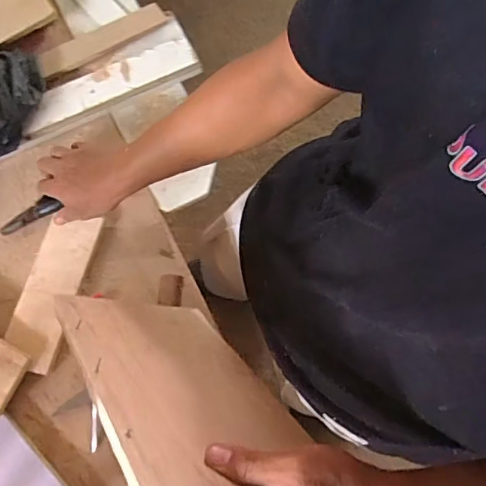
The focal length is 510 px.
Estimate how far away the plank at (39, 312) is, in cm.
66.8
